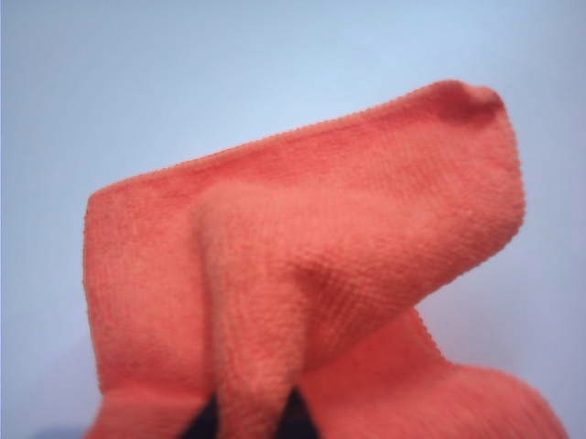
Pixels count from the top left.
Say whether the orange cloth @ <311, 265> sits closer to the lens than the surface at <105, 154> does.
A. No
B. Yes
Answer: B. Yes
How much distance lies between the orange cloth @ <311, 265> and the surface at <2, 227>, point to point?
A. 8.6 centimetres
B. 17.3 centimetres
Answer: B. 17.3 centimetres
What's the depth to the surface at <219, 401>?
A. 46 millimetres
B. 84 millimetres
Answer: B. 84 millimetres
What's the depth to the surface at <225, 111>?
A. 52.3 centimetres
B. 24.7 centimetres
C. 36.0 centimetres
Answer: B. 24.7 centimetres
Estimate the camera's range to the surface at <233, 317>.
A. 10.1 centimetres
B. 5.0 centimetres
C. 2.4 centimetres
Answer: A. 10.1 centimetres
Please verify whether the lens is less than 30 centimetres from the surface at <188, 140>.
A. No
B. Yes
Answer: B. Yes
